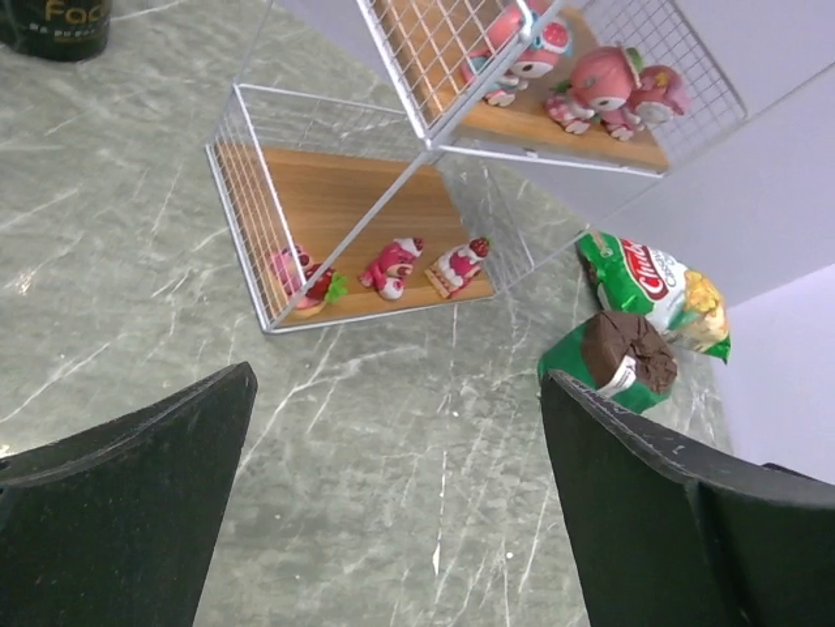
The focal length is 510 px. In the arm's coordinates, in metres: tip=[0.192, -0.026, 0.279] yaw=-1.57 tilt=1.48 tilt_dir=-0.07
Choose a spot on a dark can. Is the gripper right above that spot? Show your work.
Dark can: at (47, 29)
Going straight down, the gripper lands at: (166, 520)
Error right in the image: about -0.188 m
Error up in the image: about 0.337 m
Image right, in the arm's axes = (cos(yaw), sin(yaw)) = (cos(-1.57), sin(-1.57)) = (0.001, -1.000)
Image up, in the arm's axes = (-sin(yaw), cos(yaw)) = (1.000, 0.001)
Move = error right * image right + error up * image up = -0.188 * (0.001, -1.000) + 0.337 * (1.000, 0.001) = (0.337, 0.188) m
Goal = tip + move = (0.192, -0.026) + (0.337, 0.188) = (0.529, 0.162) m
Distance to move = sqrt(0.337^2 + 0.188^2) = 0.386 m
Lined up (within 0.02 m)? 0.386 >= 0.02, so no
